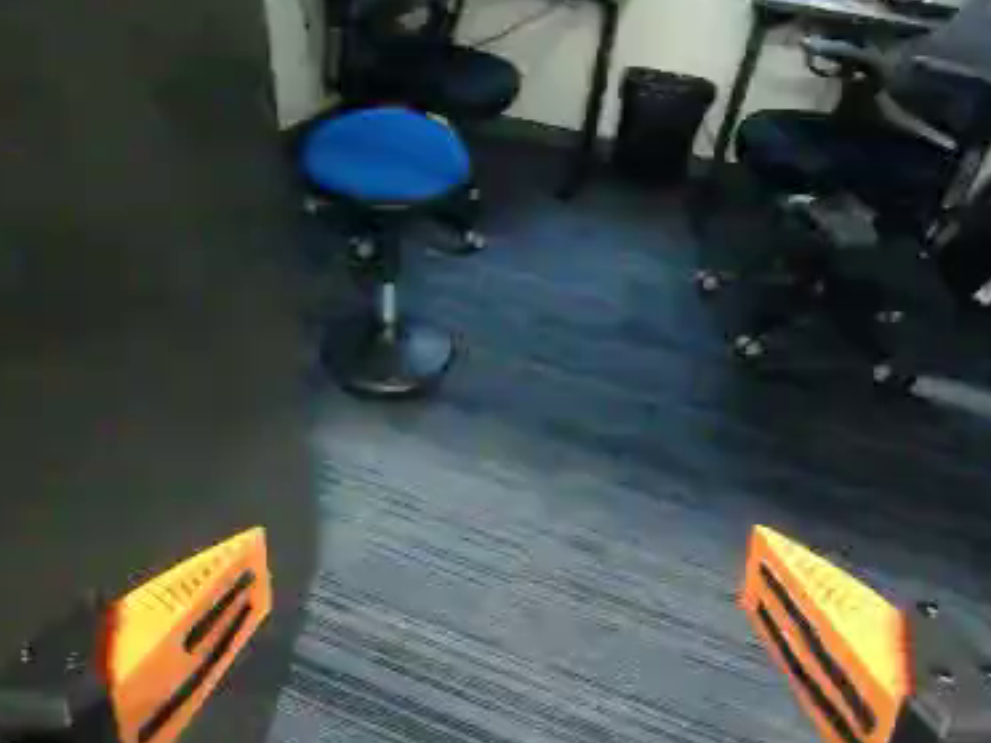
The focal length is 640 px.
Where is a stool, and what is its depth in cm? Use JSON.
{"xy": [390, 163], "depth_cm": 120.5}
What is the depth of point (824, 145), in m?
1.569
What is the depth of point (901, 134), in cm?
166.8
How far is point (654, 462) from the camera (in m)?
1.433
